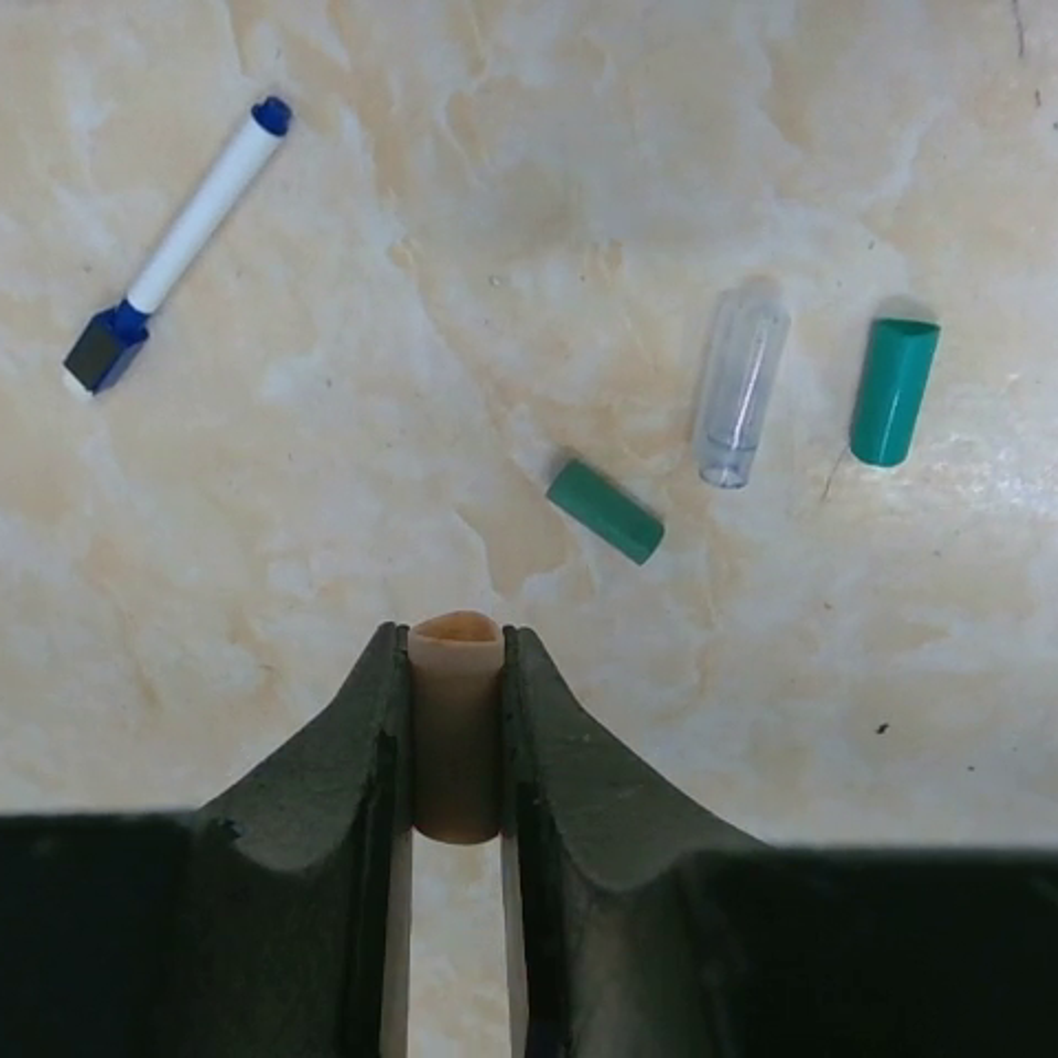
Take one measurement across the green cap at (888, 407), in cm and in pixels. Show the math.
Real size ≈ 3.2 cm
Edge pixels: (876, 466), (908, 319)
Size in pixels = √((908 − 876)² + (466 − 319)²) = 150 px
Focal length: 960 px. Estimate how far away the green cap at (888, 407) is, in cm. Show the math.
Distance from the camera = focal length × real size ÷ size in pixels = 960 × 3.2 ÷ 150 = 20.5 cm
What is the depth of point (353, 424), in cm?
26.5
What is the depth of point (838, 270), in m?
0.202
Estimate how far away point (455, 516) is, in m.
0.266
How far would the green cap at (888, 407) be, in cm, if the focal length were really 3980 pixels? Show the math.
Distance from the camera = focal length × real size ÷ size in pixels = 3980 × 3.2 ÷ 150 = 84.9 cm
